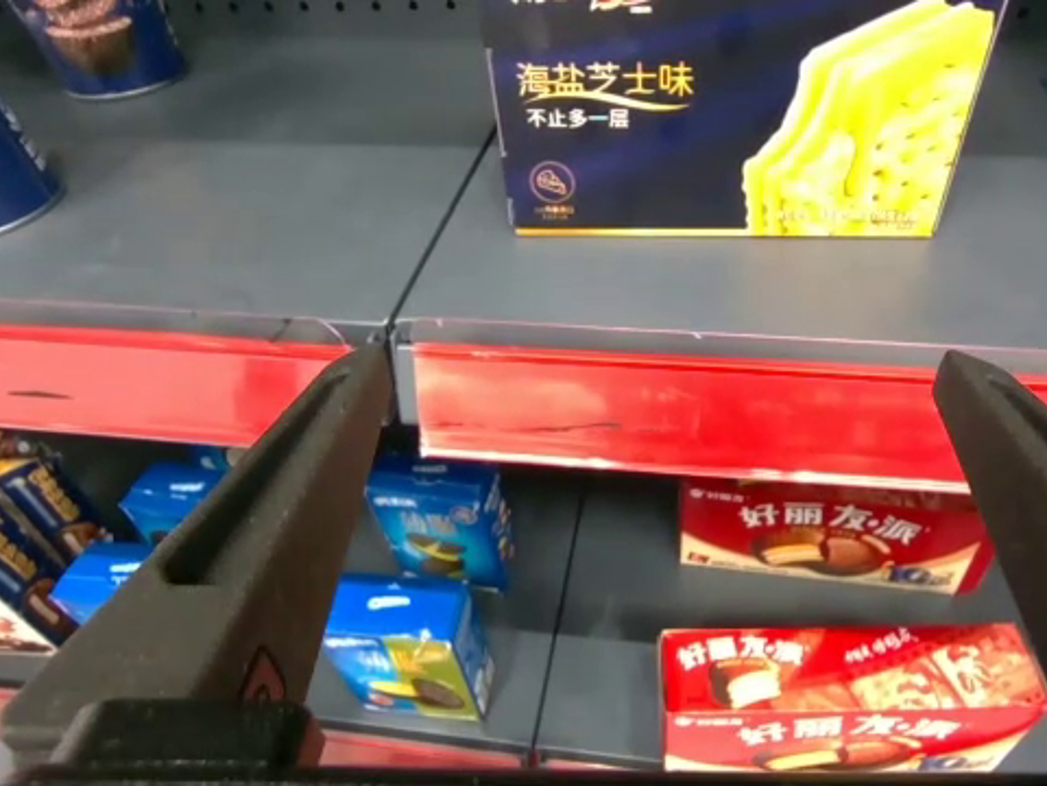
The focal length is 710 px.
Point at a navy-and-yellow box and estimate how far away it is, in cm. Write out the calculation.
Position in the image: (709, 116)
Opposite edges: (498, 118), (967, 118)
Apparent size = 967 − 498 = 469 px
True size ≈ 18.6 cm
Distance = focal length × true size / apparent size = 710 × 18.6 / 469 = 28.2 cm
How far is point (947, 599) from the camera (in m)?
0.627
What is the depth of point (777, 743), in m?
0.488
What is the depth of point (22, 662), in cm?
61.5
